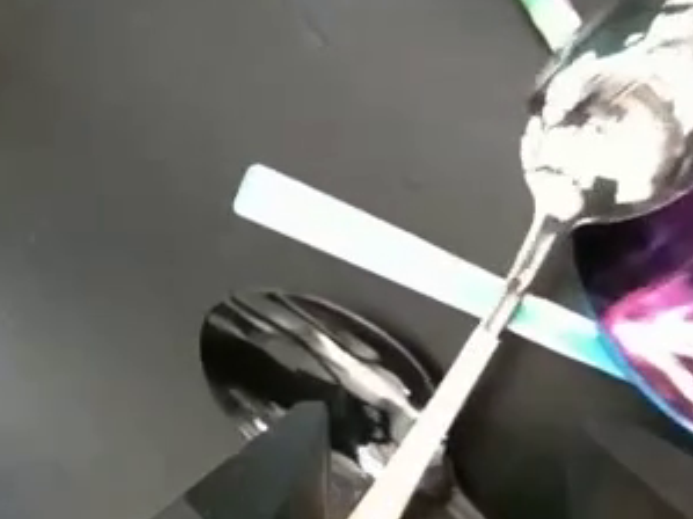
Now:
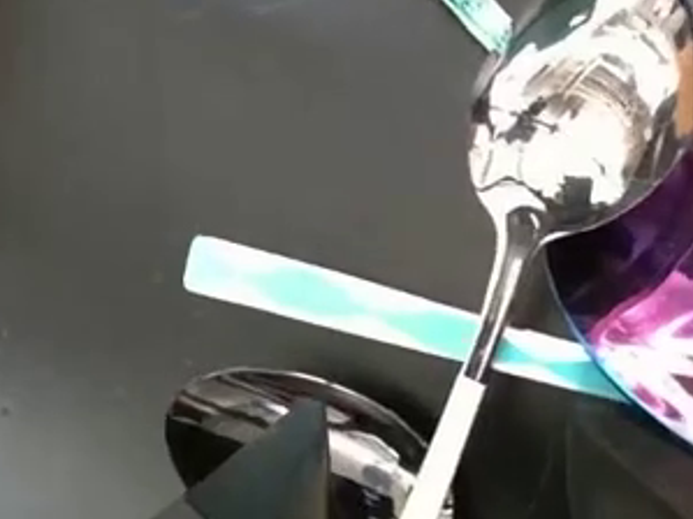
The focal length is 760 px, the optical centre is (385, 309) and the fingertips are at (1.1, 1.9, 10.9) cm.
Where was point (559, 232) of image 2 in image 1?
[589, 219]
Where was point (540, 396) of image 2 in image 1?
[545, 360]
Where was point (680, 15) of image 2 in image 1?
out of view
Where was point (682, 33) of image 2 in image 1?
out of view
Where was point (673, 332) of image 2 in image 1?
[678, 317]
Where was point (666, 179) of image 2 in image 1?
[688, 192]
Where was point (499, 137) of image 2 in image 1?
[549, 129]
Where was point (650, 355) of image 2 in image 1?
[653, 333]
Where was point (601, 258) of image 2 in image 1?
[619, 247]
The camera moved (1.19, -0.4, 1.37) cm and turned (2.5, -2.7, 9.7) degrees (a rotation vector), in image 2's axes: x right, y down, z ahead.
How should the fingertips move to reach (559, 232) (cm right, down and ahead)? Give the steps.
Match in image 1: (589, 219)
Lens distortion: small
Without the rotation = (589, 219) rotated by (-2.5, 2.7, -9.7) degrees = (611, 215)
Parallax in x = 611 - 559 = 52 px
Pixels from centre = 611 - 385 = 226 px
Depth = (focal length * move right - pixels from centre * move ahead) / parallax = (760 * 1.19 - 226 * 1.37) / 52 = (904.4 - 309.62) / 52 = 594.78 / 52 = 11.4 cm
Right of the camera = (x - centre x) * depth / focal length = (559 - 385) * 11.4 / 760 = 2.6 cm
Down from the camera = (y - centre y) * depth / focal length = (232 - 309) * 11.4 / 760 = -1.2 cm
Offset = (right, down, depth) - fingertips = (2.6, -1.2, 11.4) - (1.1, 1.9, 10.9) = (1.5, -3.1, 0.5) cm
If I closed now, would that point be between the fingertips? no
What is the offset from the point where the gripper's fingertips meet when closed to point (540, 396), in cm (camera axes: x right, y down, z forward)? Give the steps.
Match in image 1: (545, 360)
Lens distortion: small
Without the rotation = (545, 360) rotated by (-2.5, 2.7, -9.7) degrees = (592, 363)
Parallax in x = 592 - 540 = 52 px
Pixels from centre = 592 - 385 = 207 px
Depth = (focal length * move right - pixels from centre * move ahead) / parallax = (760 * 1.19 - 207 * 1.37) / 52 = (904.4 - 283.59) / 52 = 620.81 / 52 = 11.9 cm
Right of the camera = (x - centre x) * depth / focal length = (540 - 385) * 11.9 / 760 = 2.4 cm
Down from the camera = (y - centre y) * depth / focal length = (396 - 309) * 11.9 / 760 = 1.4 cm
Offset = (right, down, depth) - fingertips = (2.4, 1.4, 11.9) - (1.1, 1.9, 10.9) = (1.3, -0.5, 1.0) cm
If I closed now, would that point be between the fingertips? maybe
